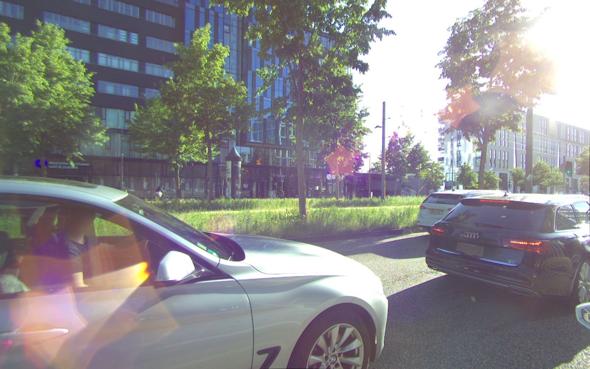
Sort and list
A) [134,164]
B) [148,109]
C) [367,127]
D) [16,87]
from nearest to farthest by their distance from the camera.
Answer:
[16,87] < [367,127] < [148,109] < [134,164]

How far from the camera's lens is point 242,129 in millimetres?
20713

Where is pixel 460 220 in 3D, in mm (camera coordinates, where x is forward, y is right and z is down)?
(4439, 2389, 479)

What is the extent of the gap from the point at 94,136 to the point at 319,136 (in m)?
21.1

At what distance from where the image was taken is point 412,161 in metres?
28.0

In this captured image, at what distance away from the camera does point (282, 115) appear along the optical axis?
8.74 m

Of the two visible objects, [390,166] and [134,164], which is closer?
[134,164]

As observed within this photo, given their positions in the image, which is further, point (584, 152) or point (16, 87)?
point (584, 152)

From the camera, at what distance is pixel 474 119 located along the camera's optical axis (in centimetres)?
1301

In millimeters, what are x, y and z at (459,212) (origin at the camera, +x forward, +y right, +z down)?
(4517, 2428, 371)

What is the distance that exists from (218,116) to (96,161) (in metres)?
25.4

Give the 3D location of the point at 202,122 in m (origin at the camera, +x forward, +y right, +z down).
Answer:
(18.67, -5.82, -3.79)

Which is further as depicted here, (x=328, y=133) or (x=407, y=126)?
(x=407, y=126)

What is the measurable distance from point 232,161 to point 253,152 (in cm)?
2901

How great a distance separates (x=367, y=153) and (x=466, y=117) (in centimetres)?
2474

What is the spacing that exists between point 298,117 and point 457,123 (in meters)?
8.66

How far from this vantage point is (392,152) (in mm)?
45019

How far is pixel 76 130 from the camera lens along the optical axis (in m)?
23.8

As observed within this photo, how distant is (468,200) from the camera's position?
477 cm

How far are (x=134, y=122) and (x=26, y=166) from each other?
2259cm

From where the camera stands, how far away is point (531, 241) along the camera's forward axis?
3572 millimetres

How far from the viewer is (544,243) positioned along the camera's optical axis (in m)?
3.69

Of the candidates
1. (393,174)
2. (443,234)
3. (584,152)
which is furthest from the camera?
(584,152)
